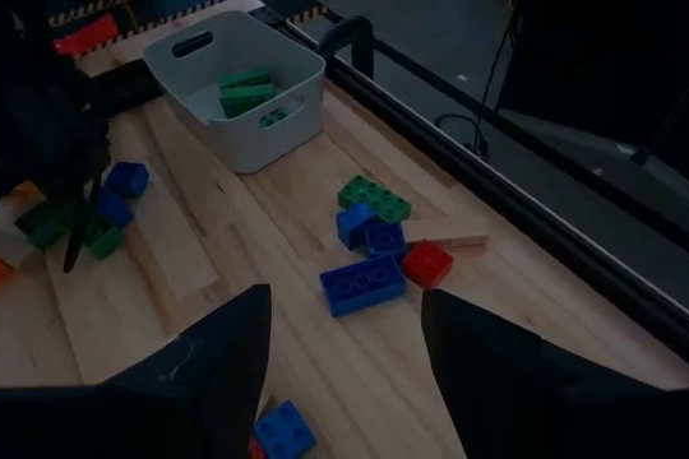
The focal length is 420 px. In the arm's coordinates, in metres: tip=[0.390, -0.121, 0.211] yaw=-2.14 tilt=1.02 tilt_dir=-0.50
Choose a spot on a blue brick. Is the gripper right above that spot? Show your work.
Blue brick: pixel (366, 282)
Spot straight below the gripper: (365, 454)
Error right in the image ≈ 0.012 m
Error up in the image ≈ 0.123 m
Image right, in the arm's axes = (cos(yaw), sin(yaw)) = (cos(-2.14), sin(-2.14)) = (-0.539, -0.842)
Image up, in the arm's axes = (-sin(yaw), cos(yaw)) = (0.842, -0.539)
Move = error right × image right + error up × image up = 0.012 × (-0.539, -0.842) + 0.123 × (0.842, -0.539) = (0.097, -0.076) m
Goal = tip + move = (0.390, -0.121) + (0.097, -0.076) = (0.487, -0.197) m
Distance to move = √(0.097² + (-0.076)²) = 0.123 m
Lined up (within 0.02 m)? 0.123 ≥ 0.02, so no
